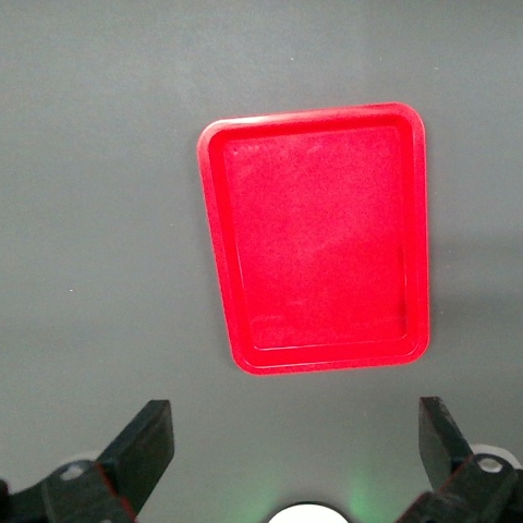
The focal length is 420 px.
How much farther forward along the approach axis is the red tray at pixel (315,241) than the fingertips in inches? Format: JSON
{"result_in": 15.4}
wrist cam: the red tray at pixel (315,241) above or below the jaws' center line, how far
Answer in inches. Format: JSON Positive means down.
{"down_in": -2.4}
